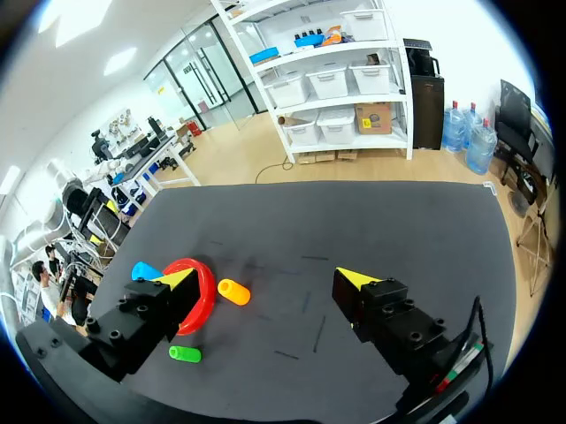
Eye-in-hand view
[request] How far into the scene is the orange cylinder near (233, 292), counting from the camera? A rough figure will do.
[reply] Approx. 10 in
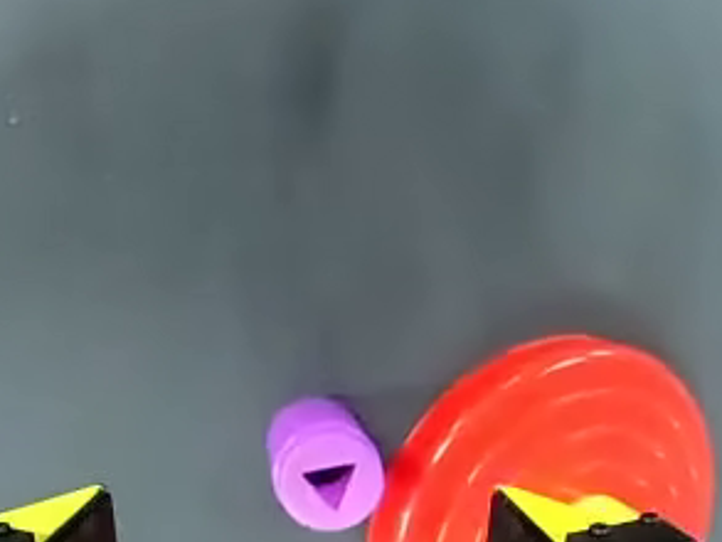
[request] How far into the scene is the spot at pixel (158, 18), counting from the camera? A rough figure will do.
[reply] Approx. 8 in
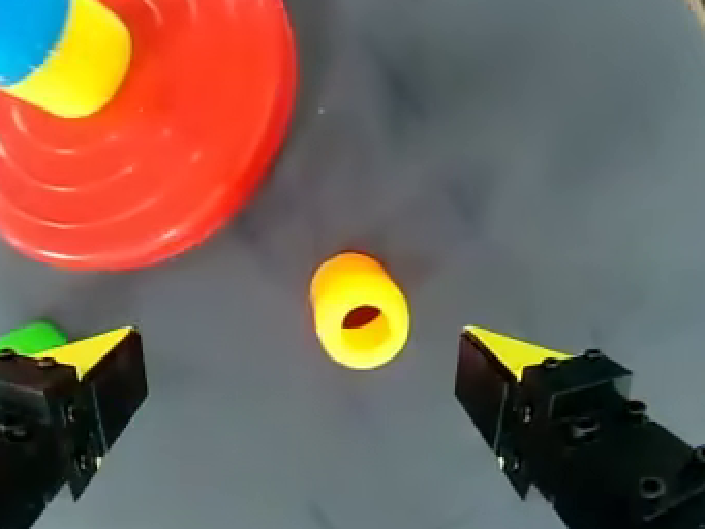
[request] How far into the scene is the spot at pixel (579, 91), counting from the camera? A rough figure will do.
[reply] Approx. 7 in
